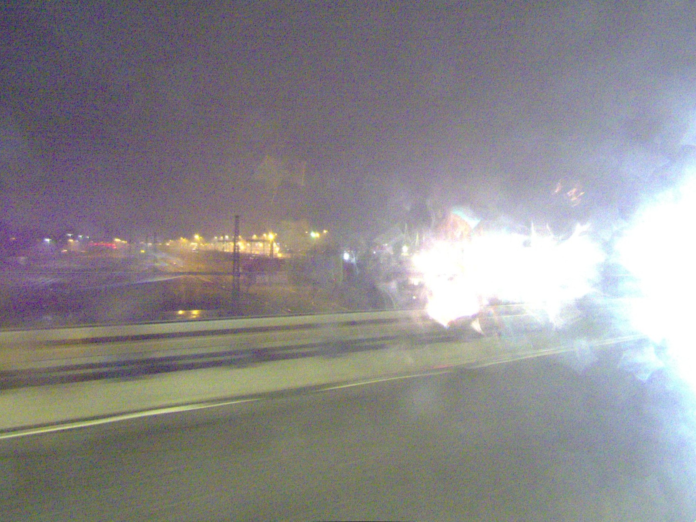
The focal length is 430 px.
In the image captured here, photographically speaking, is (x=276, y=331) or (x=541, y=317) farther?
(x=541, y=317)

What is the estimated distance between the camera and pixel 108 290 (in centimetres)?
733

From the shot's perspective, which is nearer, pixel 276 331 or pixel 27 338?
pixel 27 338

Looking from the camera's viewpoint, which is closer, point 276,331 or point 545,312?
point 276,331

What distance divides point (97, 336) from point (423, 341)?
4.89 meters

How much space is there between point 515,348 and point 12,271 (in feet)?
26.8

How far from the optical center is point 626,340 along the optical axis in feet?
27.8

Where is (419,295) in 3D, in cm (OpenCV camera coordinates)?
(179, 83, 1068)

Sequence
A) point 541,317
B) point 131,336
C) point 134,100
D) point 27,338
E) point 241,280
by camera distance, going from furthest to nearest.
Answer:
1. point 541,317
2. point 241,280
3. point 131,336
4. point 27,338
5. point 134,100

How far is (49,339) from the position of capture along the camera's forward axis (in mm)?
4454

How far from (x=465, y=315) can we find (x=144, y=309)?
5608mm

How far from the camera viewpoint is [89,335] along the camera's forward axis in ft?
15.2

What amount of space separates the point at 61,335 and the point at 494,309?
21.3ft

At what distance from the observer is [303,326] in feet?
19.3

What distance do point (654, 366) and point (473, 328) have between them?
3217 millimetres

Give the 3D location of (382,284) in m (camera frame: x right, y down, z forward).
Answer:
(0.83, 0.54, 10.13)

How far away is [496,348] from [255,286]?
15.4 feet

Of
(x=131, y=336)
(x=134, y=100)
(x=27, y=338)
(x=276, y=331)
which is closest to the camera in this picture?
(x=134, y=100)

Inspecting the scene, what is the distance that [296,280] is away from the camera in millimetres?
9010

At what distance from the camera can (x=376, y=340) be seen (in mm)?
7437

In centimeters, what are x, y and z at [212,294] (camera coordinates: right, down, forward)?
(-253, 60, 816)

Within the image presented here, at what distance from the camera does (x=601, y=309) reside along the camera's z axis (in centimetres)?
1049

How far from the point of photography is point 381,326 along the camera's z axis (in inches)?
254
